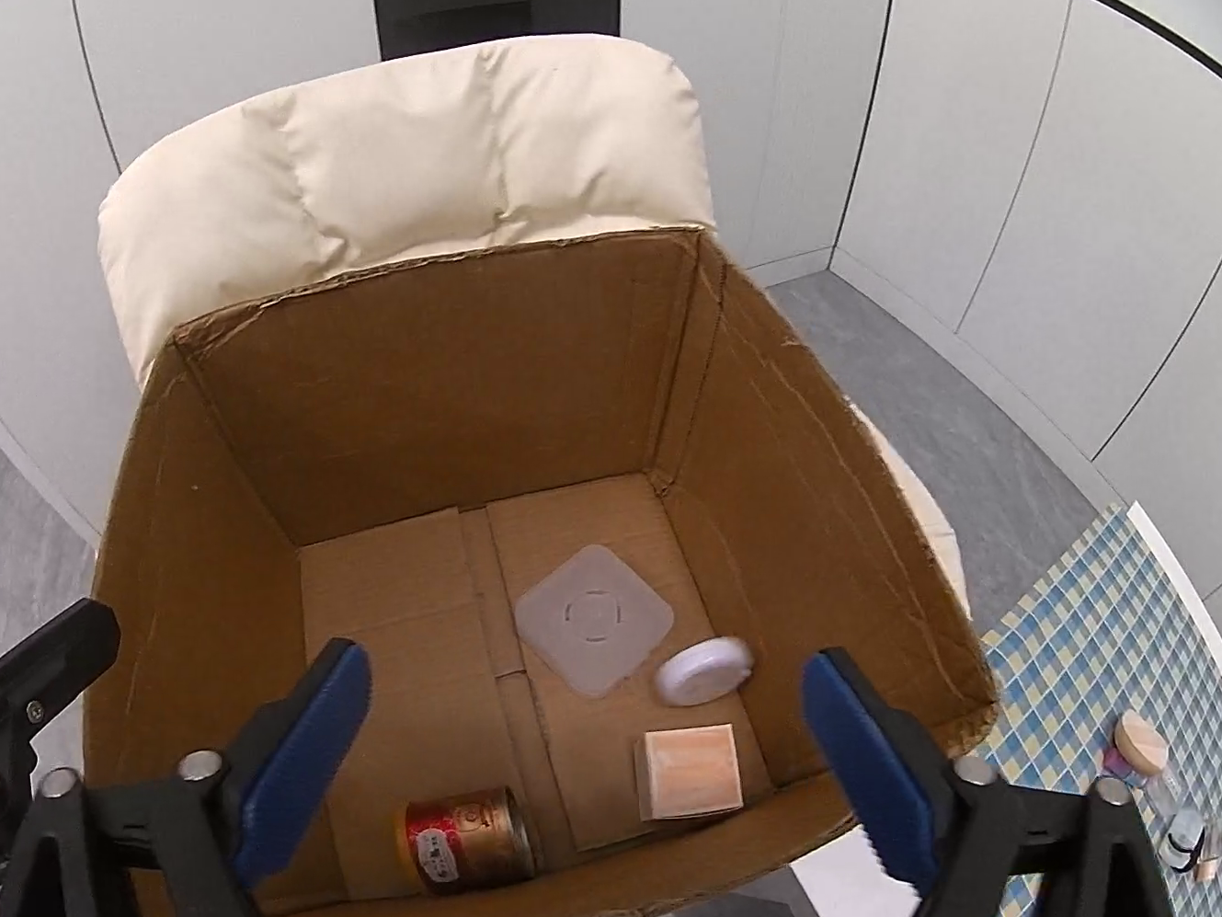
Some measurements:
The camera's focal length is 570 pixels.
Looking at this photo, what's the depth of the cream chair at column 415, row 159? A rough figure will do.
approx. 38 cm

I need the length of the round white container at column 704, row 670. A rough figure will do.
approx. 6 cm

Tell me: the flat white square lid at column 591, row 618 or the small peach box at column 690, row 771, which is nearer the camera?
the small peach box

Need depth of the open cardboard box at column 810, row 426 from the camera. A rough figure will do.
approx. 24 cm

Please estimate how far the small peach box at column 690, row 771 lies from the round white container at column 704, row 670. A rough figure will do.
approx. 7 cm

